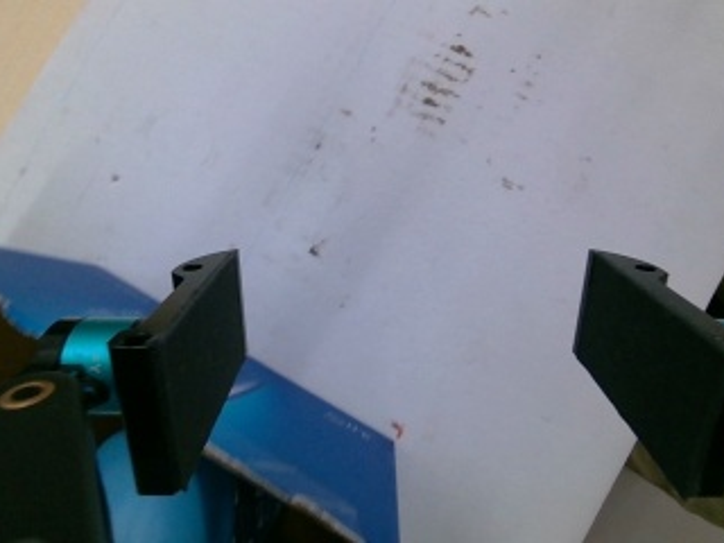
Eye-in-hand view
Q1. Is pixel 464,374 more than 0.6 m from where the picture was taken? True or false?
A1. False

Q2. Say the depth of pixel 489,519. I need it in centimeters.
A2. Close to 33.0 cm.

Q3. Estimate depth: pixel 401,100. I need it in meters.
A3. The camera is 0.354 m from pixel 401,100.

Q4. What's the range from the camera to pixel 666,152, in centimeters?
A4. Roughly 34.4 cm.

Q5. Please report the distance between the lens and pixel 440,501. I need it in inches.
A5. About 13.1 in from the camera.

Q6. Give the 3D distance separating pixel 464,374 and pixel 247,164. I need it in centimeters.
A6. Around 21.4 cm, point to point.

